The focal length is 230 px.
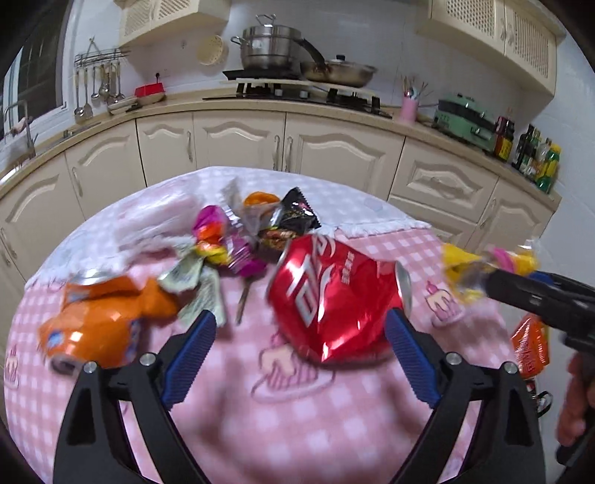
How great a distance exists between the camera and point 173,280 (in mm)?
150

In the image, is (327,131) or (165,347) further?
(327,131)

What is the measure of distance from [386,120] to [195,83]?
1.328 metres

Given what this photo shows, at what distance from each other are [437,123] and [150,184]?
1.487m

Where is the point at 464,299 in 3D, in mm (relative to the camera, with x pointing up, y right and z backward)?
(-32, 104, -115)

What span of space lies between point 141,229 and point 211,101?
78.2cm

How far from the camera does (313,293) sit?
0.131 m

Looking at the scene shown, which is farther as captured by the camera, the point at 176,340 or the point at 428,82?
the point at 428,82

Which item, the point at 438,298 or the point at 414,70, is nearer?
the point at 438,298

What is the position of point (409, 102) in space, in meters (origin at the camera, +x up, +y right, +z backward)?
(0.700, 0.527, -0.842)

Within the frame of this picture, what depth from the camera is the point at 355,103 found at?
83.4 centimetres

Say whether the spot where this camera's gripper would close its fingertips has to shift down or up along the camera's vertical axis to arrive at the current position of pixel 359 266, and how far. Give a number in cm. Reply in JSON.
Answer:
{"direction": "up", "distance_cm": 2.4}

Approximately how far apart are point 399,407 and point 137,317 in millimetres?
190

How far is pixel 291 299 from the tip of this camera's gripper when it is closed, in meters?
0.007

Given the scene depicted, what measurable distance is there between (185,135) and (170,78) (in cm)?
93.2

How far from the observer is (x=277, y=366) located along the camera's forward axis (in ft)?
0.450

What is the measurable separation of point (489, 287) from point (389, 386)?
0.093m

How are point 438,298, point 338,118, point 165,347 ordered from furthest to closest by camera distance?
point 338,118
point 438,298
point 165,347

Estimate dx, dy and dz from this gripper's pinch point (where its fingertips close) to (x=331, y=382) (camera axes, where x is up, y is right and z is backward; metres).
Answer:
(-0.052, 0.021, 0.000)

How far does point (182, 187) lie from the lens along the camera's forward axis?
0.677 ft

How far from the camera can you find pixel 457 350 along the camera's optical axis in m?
0.147

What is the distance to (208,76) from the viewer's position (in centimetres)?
109.7

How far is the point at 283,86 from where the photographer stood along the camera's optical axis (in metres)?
0.740

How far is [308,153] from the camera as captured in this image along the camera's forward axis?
76.3 cm

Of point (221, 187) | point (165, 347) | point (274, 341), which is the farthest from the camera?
point (221, 187)

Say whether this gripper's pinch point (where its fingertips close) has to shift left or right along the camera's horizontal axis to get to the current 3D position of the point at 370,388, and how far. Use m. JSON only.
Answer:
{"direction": "right", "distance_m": 0.047}

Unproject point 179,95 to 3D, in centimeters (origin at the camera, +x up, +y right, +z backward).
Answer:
(110.5, -86.9, -121.0)
